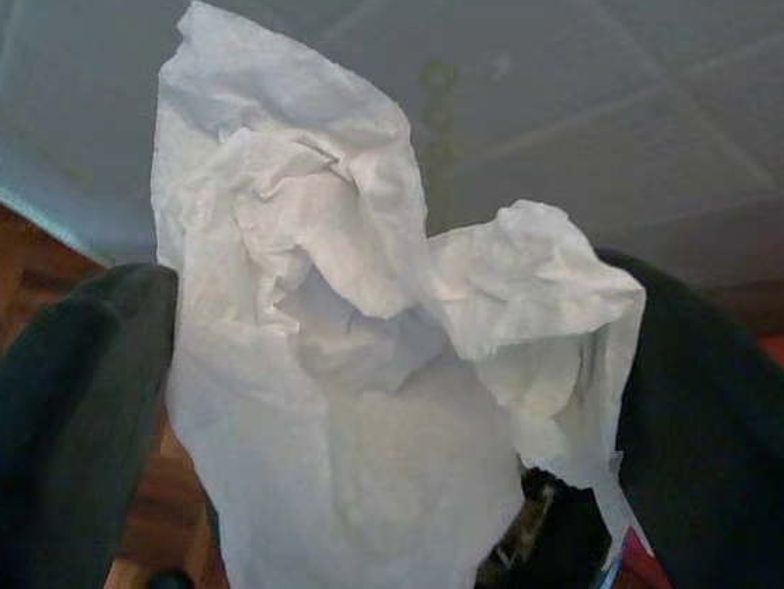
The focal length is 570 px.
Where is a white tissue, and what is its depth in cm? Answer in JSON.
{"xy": [370, 371], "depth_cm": 9.7}
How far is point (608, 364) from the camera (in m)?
0.075
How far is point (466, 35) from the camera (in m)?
0.235
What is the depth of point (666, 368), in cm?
6.9
